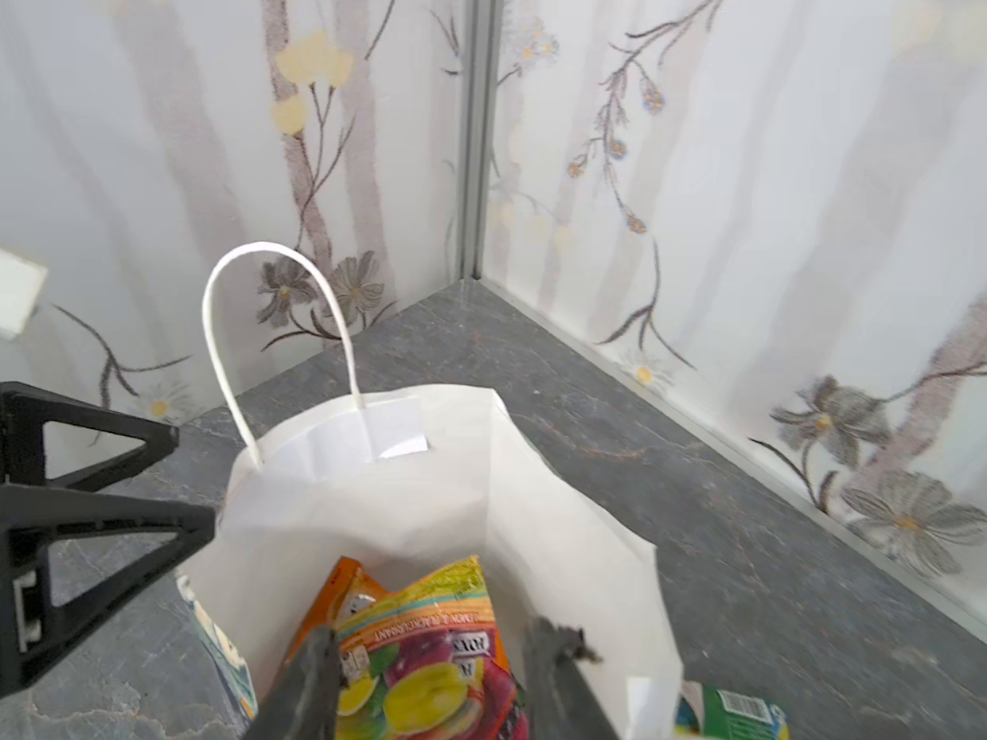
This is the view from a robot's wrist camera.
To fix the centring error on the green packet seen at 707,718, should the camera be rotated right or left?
Right.
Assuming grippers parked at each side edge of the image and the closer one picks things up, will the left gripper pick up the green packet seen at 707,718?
No.
